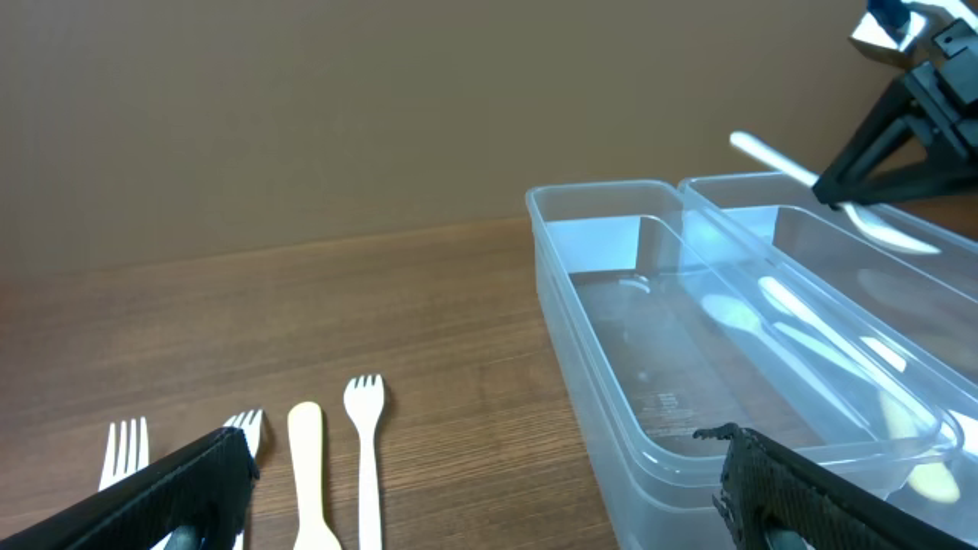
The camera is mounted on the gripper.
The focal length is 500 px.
In the photo, the container located at [688, 333] is found to the right of the gripper.
For the fingers to line up with the thin white plastic utensil located at [861, 216], the hand should shift 25 centimeters to the right.
In camera coordinates, the thin white plastic utensil located at [861, 216] has a depth of 34 centimeters.
To be level with the container located at [688, 333], the gripper must still advance 28 centimeters.
